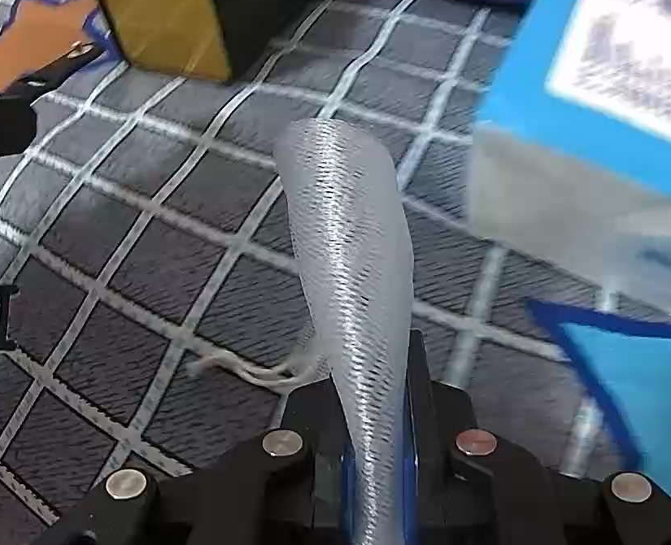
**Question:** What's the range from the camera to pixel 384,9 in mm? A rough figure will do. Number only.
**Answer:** 246

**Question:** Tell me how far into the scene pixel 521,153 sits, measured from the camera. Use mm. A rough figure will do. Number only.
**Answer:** 128

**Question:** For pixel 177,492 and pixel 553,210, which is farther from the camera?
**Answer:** pixel 553,210

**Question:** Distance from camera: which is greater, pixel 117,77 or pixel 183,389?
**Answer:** pixel 117,77

